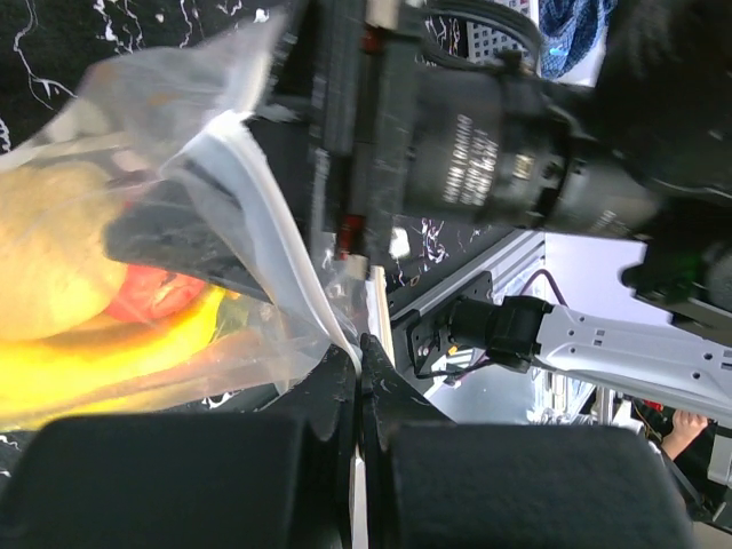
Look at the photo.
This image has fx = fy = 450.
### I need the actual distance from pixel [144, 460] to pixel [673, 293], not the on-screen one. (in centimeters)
17.8 cm.

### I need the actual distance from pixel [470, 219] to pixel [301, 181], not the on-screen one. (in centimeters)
6.3 cm.

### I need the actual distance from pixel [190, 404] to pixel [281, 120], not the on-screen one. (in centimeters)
28.7 cm.

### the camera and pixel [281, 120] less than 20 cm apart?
Yes.

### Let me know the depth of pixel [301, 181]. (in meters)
0.142 m.

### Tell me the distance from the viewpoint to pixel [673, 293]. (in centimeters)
15.8 cm.

